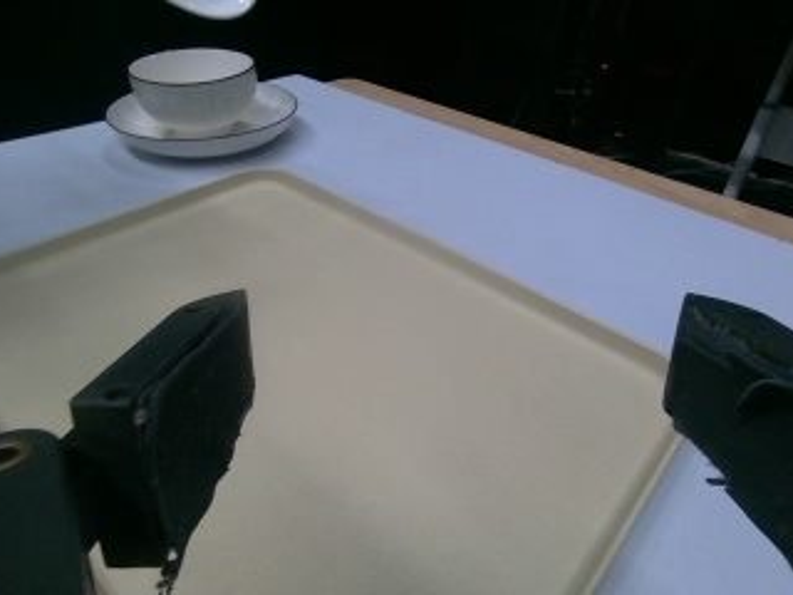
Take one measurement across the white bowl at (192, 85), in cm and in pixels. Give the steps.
Physical span: about 10.4 cm
Edges: (136, 94), (257, 85)
Span in the image = sqrt((257 - 136)^2 + (94 - 85)^2) = 121 px
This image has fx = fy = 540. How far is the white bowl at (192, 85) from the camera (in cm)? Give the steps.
Distance from the camera = focal length * physical span / span in the image = 540 * 10.4 / 121 = 46.4 cm
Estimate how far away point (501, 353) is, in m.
0.302
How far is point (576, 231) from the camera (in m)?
0.416
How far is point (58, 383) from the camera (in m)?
0.273
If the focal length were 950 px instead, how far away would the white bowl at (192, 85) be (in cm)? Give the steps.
Distance from the camera = focal length * physical span / span in the image = 950 * 10.4 / 121 = 81.7 cm
